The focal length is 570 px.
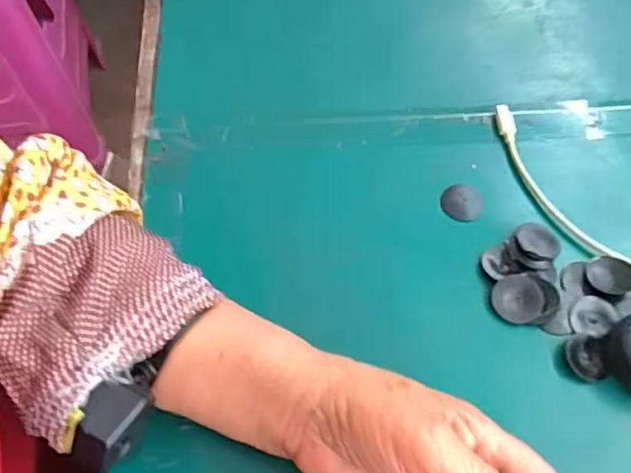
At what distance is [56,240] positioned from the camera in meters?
0.255

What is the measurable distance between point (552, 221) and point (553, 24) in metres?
0.191

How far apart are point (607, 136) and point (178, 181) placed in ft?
0.993

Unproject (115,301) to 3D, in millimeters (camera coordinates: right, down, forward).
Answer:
(-91, 30, 255)

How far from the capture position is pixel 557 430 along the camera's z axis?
31.2 cm

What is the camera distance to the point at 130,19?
1567mm

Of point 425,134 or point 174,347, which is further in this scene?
point 425,134

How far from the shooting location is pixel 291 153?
1.281ft

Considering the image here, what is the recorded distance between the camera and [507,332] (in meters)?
0.335

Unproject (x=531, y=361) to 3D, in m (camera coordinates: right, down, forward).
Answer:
(0.124, 0.072, 0.328)

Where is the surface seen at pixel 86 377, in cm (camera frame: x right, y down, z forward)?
(-9.7, 6.0, 23.7)

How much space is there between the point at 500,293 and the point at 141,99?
28.0 centimetres

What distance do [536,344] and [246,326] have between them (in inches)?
6.81

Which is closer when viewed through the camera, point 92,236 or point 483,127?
point 92,236

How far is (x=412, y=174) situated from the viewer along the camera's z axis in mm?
383

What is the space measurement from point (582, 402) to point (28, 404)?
28.2cm

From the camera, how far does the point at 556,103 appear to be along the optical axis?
1.383 feet

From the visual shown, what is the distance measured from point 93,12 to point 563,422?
166.0cm

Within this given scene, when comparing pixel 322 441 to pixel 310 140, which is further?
pixel 310 140

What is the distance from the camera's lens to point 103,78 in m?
1.560

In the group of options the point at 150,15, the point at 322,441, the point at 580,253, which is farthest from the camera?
the point at 150,15

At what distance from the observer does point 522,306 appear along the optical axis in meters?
0.335

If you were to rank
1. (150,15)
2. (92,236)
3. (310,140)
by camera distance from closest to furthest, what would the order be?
(92,236) → (310,140) → (150,15)
